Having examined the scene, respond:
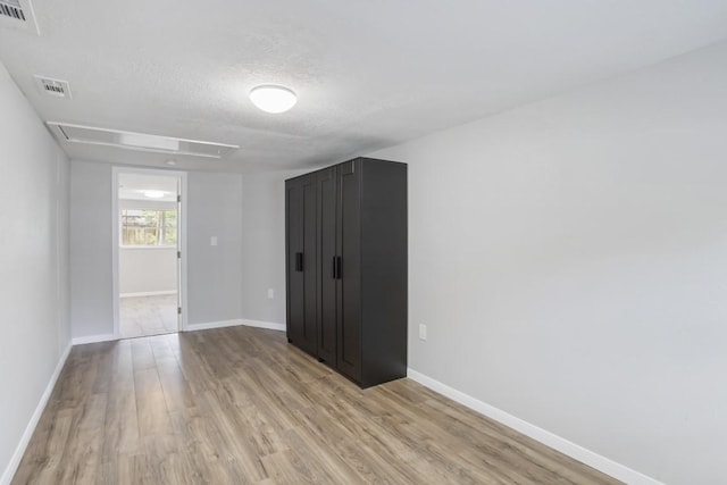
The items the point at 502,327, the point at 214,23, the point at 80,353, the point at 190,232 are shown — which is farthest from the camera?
the point at 190,232

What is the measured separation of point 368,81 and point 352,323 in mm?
2059

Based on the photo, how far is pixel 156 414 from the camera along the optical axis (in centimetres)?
274

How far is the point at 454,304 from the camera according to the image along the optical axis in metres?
3.04

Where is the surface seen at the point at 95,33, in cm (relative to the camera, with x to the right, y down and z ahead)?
(-119, -93, 163)

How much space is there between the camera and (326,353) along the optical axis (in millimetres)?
3744

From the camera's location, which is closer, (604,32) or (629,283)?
(604,32)

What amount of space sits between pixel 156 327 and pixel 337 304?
325 centimetres

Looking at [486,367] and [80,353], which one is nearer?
[486,367]

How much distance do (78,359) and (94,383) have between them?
0.87 m

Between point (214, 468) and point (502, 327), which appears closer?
point (214, 468)

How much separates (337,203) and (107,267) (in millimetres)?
3216

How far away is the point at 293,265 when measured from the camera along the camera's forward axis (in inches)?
171

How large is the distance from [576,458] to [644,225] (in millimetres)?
1426

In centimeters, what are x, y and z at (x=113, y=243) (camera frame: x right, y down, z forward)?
(-315, 1, 461)

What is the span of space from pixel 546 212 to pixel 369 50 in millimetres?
1512

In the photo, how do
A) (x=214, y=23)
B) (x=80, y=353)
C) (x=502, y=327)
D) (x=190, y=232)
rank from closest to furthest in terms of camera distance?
(x=214, y=23) < (x=502, y=327) < (x=80, y=353) < (x=190, y=232)

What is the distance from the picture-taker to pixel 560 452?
2275 millimetres

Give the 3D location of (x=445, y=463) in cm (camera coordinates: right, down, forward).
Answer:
(49, 131, 217)

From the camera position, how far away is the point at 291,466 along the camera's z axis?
7.04ft

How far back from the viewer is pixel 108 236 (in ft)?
15.0

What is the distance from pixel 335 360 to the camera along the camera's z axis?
3588 mm

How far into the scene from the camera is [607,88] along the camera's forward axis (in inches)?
82.2
